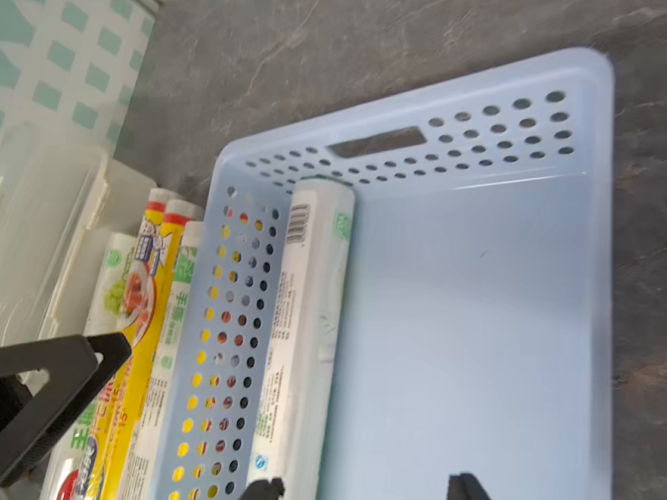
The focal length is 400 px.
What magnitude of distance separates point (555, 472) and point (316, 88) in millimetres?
354

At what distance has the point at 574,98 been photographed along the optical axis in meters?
0.186

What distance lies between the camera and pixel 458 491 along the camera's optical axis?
0.260ft

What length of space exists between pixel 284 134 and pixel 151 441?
0.851 feet

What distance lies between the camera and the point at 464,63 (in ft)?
1.016

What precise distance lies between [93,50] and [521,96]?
703mm

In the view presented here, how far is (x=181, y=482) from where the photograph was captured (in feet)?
0.877

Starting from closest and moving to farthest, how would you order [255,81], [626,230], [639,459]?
[639,459], [626,230], [255,81]

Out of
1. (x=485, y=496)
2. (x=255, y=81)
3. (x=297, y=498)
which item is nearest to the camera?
(x=485, y=496)

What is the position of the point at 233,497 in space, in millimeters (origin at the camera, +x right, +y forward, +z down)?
(-73, 288, 171)

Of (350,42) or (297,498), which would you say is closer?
(297,498)

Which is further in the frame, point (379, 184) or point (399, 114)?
point (379, 184)

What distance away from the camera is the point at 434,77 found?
322 mm

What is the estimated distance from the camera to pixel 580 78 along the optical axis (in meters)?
0.175

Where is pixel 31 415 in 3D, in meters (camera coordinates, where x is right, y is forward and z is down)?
(-0.113, 0.153, 0.058)

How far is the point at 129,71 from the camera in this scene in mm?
717

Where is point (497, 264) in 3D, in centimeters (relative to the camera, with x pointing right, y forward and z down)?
(10.4, 24.7, 0.9)

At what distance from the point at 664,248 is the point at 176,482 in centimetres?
32.2

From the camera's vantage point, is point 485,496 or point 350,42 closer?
point 485,496

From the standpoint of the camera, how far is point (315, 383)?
263 millimetres

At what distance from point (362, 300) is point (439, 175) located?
0.100 meters

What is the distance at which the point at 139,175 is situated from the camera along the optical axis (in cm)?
52.3

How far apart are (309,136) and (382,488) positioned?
21.9 centimetres
